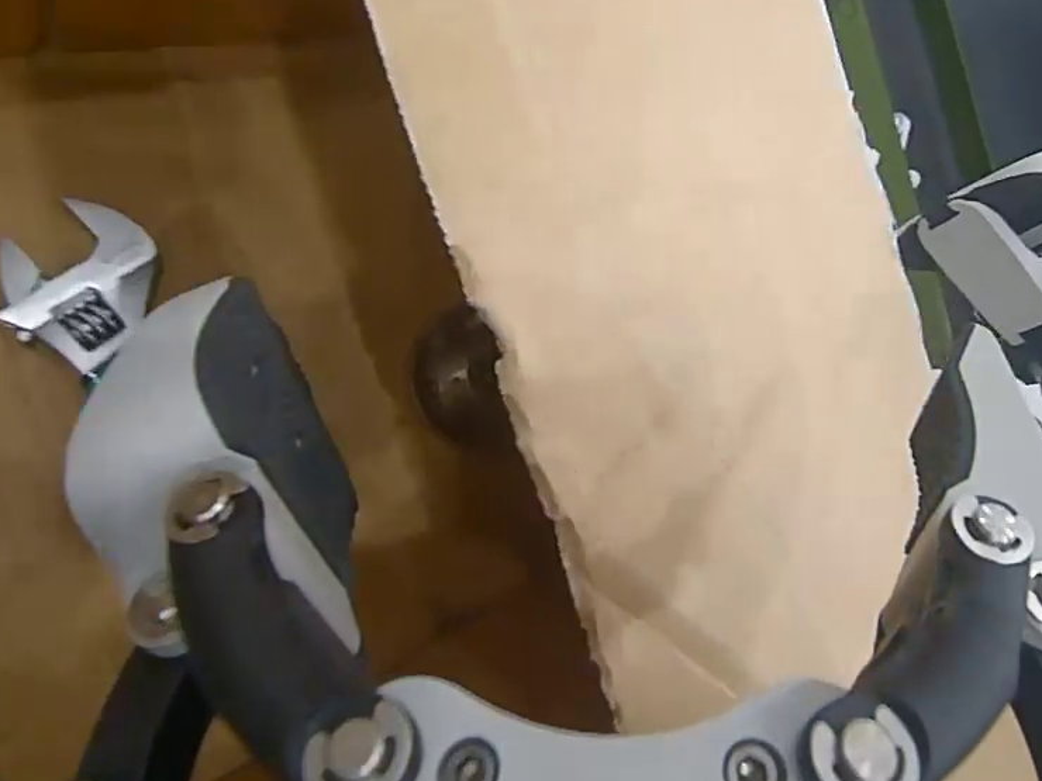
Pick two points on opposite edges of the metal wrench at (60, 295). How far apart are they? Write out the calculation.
Physical span ≈ 4.4 cm
Edge pixels: (29, 342), (118, 211)
Apparent span = √((118 − 29)² + (342 − 211)²) = 158 px
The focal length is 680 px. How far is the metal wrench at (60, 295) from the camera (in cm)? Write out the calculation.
Distance from the camera = focal length × physical span / apparent span = 680 × 4.4 / 158 = 18.9 cm
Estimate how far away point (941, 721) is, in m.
0.061
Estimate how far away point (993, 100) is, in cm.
111.8
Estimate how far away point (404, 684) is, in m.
0.063
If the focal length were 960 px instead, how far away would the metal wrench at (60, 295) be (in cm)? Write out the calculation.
Distance from the camera = focal length × physical span / apparent span = 960 × 4.4 / 158 = 26.7 cm
